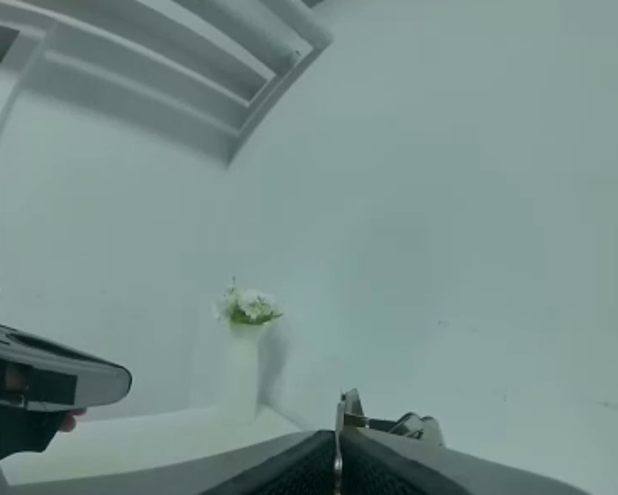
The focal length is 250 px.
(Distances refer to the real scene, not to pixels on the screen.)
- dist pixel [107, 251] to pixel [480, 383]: 117cm.
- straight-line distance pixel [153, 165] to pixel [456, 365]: 119cm.
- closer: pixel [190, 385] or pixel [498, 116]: Pixel [498, 116].
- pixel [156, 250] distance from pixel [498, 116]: 114cm.
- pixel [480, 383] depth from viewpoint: 30cm.
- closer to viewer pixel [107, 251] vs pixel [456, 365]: Pixel [456, 365].
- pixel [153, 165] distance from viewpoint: 98cm.
